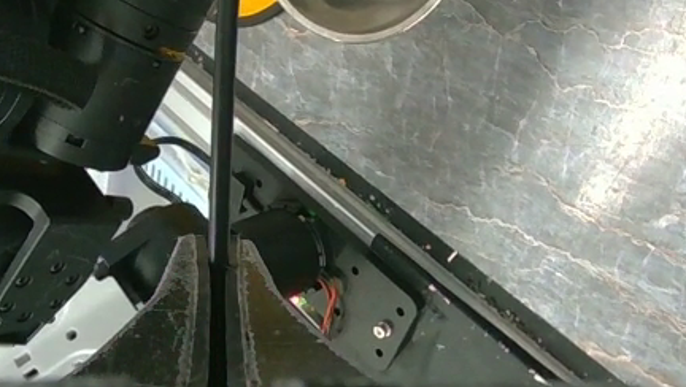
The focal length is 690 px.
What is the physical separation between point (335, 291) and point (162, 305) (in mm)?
380

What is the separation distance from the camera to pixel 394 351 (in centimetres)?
45.6

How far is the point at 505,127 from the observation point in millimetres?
373

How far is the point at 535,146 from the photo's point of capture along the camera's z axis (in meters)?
0.365

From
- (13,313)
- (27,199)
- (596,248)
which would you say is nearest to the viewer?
(27,199)

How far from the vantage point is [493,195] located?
0.389 metres

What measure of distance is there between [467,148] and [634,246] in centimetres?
9.5

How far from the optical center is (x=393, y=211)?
445mm

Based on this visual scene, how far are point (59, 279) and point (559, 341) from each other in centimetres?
26.6

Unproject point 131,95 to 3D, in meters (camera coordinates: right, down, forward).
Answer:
(-0.071, -0.033, 0.220)

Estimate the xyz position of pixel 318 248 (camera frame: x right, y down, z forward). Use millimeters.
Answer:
(-18, 37, 470)

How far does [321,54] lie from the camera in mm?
445

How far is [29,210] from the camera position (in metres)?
0.224

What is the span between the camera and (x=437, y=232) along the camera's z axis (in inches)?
16.56

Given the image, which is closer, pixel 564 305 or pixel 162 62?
pixel 162 62

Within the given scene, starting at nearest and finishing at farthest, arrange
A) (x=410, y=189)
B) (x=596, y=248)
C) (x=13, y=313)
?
(x=13, y=313) → (x=596, y=248) → (x=410, y=189)

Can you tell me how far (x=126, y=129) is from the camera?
0.227 meters

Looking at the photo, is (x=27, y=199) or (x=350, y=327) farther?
(x=350, y=327)

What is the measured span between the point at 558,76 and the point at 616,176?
5.4 cm

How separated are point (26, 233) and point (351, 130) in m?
0.250

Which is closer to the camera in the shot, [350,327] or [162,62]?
[162,62]

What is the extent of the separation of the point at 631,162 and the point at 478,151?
78 mm

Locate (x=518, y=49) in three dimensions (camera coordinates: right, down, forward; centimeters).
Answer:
(8.5, -7.2, 35.6)
